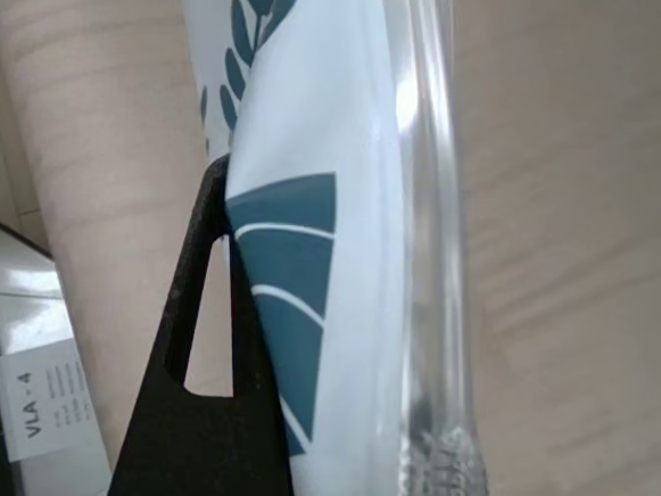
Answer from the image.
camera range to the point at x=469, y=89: 27 centimetres.
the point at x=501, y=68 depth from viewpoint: 28 centimetres.
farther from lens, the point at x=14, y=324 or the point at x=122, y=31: The point at x=14, y=324.
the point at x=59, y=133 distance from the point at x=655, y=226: 21 centimetres.
